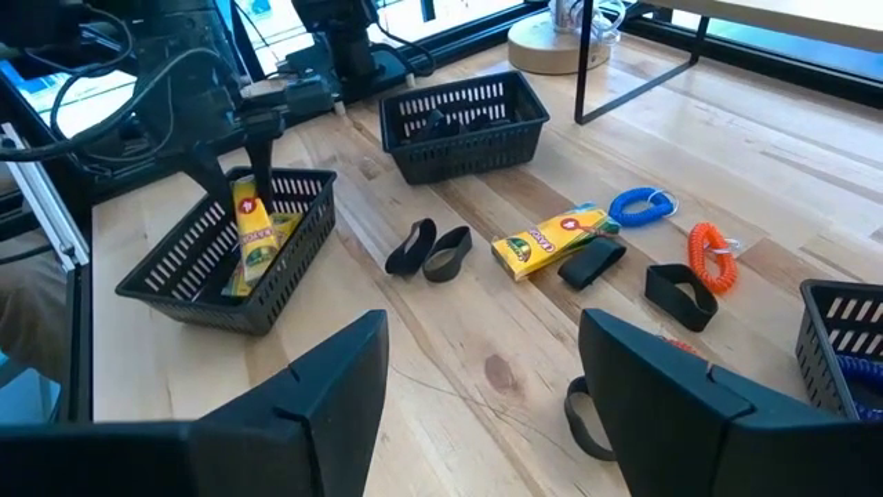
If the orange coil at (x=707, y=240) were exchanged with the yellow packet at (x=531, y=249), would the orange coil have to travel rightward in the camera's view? no
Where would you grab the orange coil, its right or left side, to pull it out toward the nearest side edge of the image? right
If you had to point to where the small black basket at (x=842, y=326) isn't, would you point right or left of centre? left
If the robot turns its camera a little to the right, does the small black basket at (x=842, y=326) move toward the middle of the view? yes
